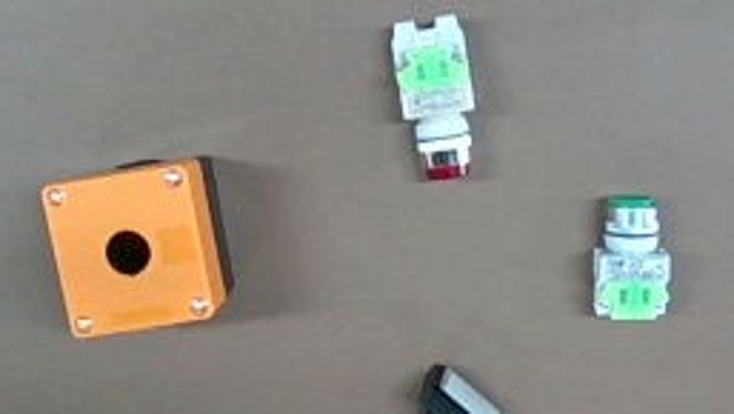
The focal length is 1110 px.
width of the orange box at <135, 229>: 8 cm
